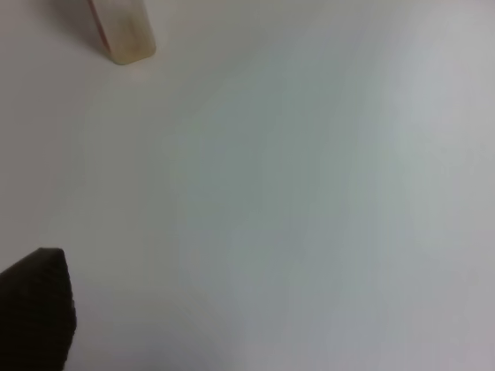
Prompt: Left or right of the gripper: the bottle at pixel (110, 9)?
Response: left

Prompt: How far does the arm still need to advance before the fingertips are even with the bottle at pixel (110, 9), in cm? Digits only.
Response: 36.0

